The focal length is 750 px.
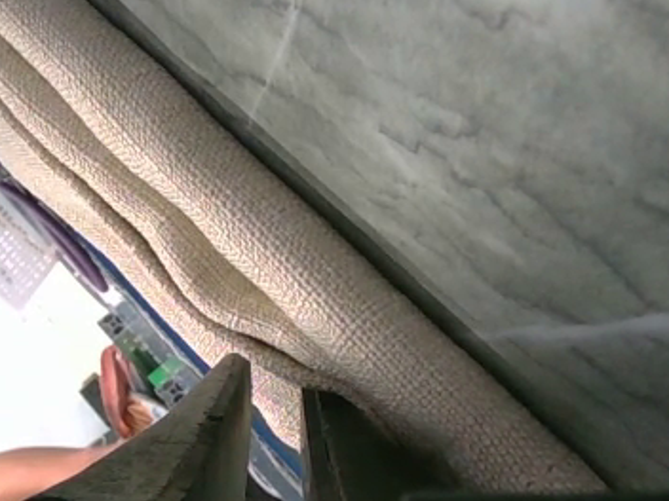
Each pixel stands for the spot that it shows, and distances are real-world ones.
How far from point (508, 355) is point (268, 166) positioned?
43 mm

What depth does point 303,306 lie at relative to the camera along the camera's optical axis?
0.322 ft

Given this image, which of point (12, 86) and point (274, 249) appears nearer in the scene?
point (274, 249)

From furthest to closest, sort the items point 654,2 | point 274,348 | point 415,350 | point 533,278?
point 274,348
point 415,350
point 533,278
point 654,2

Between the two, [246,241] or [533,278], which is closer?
[533,278]

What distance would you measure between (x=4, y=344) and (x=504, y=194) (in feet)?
9.55

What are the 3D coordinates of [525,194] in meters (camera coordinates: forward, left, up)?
(0.063, -0.016, 0.005)

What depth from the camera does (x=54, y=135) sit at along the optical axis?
0.12m

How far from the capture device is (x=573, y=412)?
8.5cm

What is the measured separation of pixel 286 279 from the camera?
0.10 m

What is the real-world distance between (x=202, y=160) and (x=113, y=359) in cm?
101.1

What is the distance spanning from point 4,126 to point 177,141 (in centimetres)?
5.7

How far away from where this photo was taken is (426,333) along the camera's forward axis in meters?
0.09

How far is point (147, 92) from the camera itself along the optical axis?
0.11 meters

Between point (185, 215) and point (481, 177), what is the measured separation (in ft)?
0.20

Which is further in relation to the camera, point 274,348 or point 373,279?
point 274,348

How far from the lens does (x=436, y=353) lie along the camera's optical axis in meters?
0.09

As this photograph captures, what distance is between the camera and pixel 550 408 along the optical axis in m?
0.09

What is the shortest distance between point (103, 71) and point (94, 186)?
2.5 cm

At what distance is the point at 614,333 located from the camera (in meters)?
0.07

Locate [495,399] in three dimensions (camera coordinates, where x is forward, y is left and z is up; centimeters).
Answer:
(9.0, -1.9, -1.8)

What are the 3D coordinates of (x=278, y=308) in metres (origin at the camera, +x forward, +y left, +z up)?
(0.111, 0.008, -0.009)

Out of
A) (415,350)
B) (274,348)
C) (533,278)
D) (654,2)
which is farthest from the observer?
(274,348)
